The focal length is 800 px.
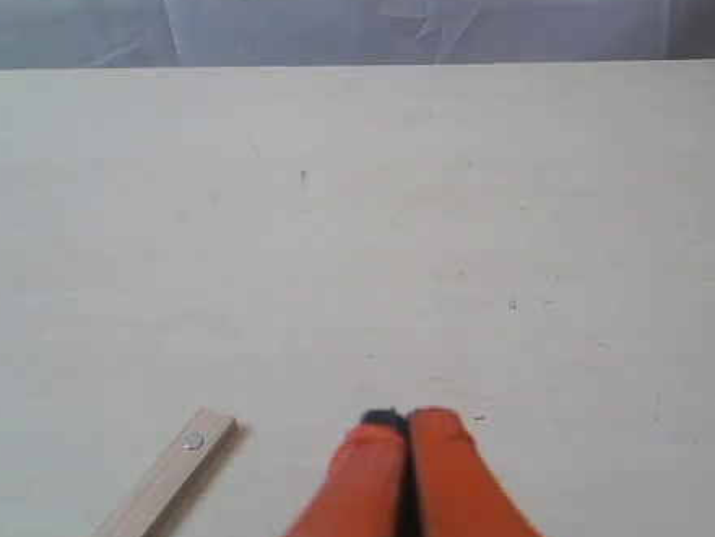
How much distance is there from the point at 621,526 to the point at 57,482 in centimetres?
22.5

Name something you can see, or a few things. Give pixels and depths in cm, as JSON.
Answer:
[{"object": "two-holed stick", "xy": [127, 531], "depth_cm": 31.3}]

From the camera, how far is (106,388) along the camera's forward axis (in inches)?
15.04

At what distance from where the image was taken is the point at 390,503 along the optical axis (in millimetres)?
89

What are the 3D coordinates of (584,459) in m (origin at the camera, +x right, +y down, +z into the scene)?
(0.093, 0.078, 0.325)

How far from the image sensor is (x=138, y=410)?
1.211 feet

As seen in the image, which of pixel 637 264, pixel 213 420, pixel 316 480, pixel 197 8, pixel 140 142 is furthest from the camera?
pixel 197 8

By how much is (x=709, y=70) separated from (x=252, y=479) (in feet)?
1.611

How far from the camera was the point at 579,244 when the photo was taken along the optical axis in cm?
44.5

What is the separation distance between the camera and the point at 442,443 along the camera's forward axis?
0.103 meters

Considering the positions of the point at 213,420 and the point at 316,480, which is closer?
the point at 316,480

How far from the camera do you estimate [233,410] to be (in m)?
0.365

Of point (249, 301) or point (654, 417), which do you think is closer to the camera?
point (654, 417)

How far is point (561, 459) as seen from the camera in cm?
32.6

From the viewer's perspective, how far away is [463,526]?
8.4 cm

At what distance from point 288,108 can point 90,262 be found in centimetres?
21.3

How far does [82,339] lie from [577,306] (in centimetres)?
24.9

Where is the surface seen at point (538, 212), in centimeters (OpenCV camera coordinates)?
(10.9, -3.4, 47.3)
